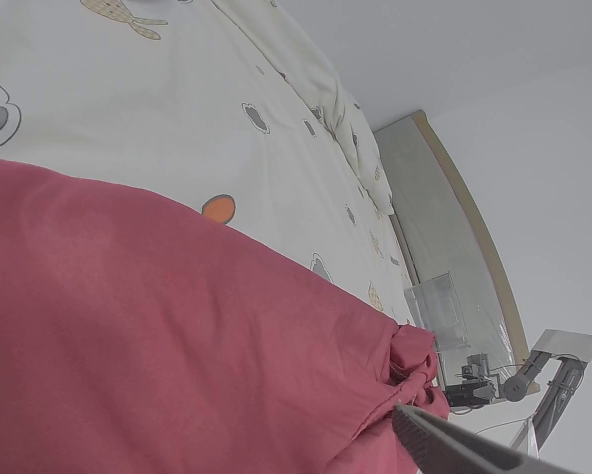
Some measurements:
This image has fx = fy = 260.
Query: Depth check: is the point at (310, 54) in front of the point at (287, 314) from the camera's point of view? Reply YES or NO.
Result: NO.
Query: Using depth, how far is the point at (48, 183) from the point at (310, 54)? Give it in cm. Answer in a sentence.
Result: The distance separating the point at (48, 183) and the point at (310, 54) is roughly 65.3 centimeters.
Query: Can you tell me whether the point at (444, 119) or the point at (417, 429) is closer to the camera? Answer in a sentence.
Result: Comparing the point at (444, 119) and the point at (417, 429), the smaller distance from the camera belongs to the point at (417, 429).
